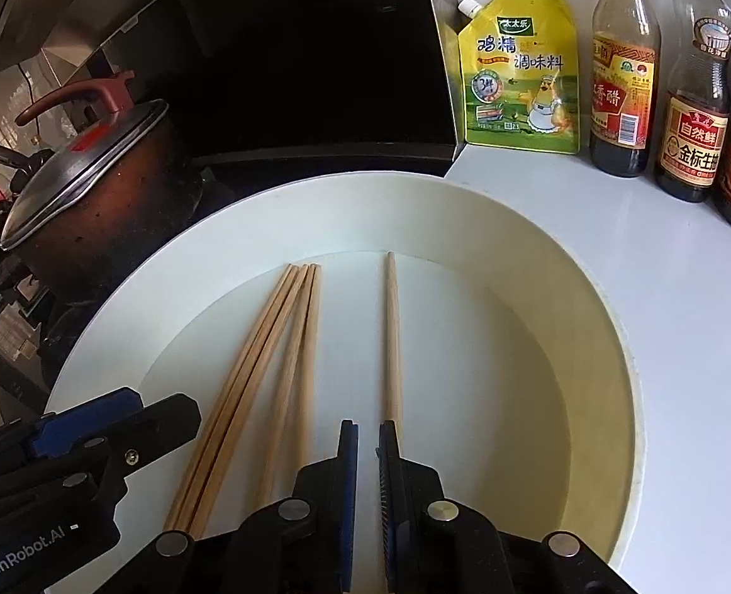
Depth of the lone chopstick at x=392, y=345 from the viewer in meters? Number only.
0.204
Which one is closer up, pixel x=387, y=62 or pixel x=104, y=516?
pixel x=104, y=516
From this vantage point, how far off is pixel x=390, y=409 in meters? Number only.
0.179
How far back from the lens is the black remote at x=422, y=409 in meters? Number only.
no black remote visible
